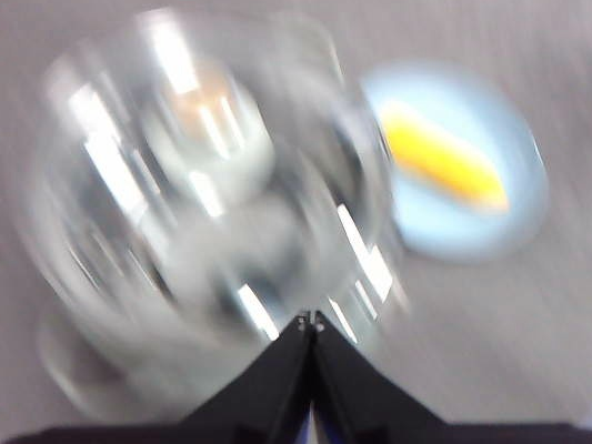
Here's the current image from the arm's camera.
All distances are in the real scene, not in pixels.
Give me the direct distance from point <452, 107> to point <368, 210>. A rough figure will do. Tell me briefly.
Going straight from point <452, 107> to point <368, 210> covers 260mm.
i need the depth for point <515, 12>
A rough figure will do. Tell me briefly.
Point <515, 12> lies at roughly 627mm from the camera.
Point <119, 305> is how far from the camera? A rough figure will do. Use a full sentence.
From where the picture was taken, point <119, 305> is about 293mm away.
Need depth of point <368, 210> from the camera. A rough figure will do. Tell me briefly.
The z-distance from the camera to point <368, 210> is 338mm.
